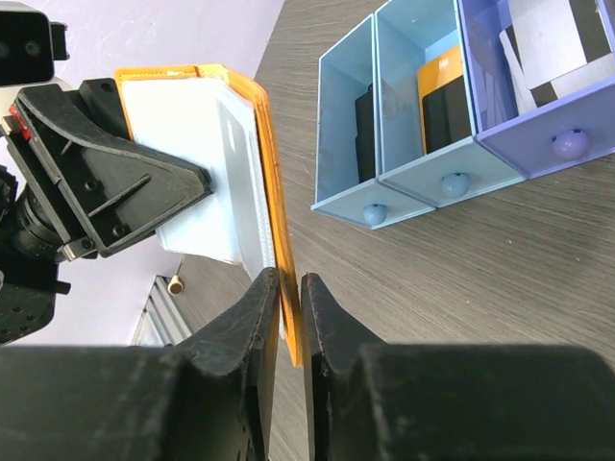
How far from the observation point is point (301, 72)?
1.899 feet

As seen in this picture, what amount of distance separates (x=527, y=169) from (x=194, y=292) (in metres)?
0.52

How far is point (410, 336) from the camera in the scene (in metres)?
0.34

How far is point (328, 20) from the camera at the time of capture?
558mm

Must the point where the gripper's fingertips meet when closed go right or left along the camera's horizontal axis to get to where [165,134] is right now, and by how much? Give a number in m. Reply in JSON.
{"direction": "left", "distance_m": 0.063}

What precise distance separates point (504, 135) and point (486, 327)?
135 mm

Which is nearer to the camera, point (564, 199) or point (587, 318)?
point (587, 318)

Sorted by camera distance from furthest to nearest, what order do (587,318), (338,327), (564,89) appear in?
(564,89) → (587,318) → (338,327)

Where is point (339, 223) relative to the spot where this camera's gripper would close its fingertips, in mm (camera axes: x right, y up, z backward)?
(40, 25, -291)

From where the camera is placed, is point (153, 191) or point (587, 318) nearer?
point (153, 191)

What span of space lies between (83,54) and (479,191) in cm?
60.0

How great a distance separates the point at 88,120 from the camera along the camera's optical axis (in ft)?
0.73

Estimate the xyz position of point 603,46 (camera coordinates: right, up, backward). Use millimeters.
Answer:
(184, 115, -261)

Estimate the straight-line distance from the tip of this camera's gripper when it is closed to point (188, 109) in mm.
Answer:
96

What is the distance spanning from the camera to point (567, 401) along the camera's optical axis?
0.106 feet

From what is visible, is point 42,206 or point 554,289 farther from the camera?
point 554,289

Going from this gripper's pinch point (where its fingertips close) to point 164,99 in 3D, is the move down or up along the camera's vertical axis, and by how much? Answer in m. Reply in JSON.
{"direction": "up", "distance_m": 0.079}

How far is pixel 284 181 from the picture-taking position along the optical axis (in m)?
0.54

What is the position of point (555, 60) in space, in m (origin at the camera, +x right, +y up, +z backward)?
(0.166, 0.114, -0.281)

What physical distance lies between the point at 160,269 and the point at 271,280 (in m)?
0.74

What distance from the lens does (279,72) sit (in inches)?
24.74

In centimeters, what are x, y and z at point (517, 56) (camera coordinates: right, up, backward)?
(15.2, 12.6, -30.3)

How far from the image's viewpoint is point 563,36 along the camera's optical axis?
0.922 ft

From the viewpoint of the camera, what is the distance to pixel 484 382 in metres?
0.03

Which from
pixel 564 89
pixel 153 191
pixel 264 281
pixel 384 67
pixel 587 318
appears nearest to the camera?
pixel 264 281

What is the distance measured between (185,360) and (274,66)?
66.3 centimetres

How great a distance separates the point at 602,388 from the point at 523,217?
29.2 cm
